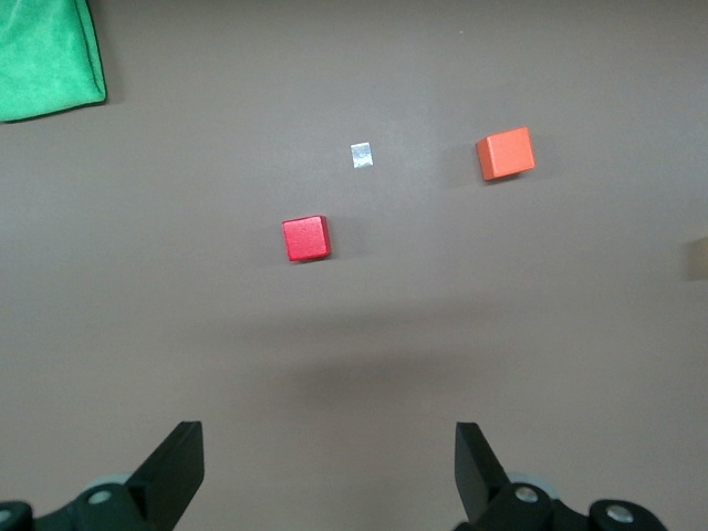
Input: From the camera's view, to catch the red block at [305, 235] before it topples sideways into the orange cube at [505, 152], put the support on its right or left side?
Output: right
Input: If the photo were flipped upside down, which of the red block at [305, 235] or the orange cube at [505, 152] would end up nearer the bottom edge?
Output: the orange cube
